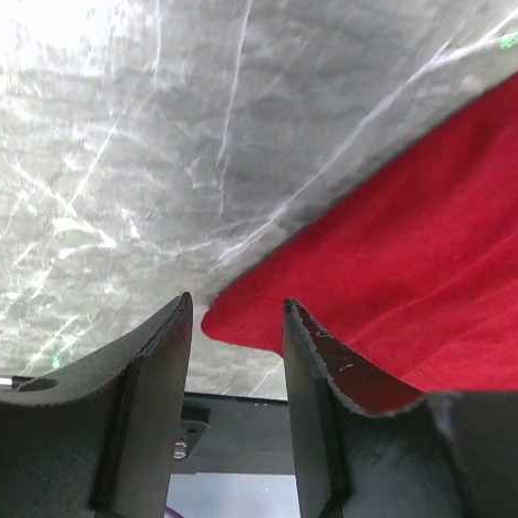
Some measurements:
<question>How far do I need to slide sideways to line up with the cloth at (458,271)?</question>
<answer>Should be 3.8 inches right.</answer>
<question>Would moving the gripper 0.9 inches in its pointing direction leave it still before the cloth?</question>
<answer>yep</answer>
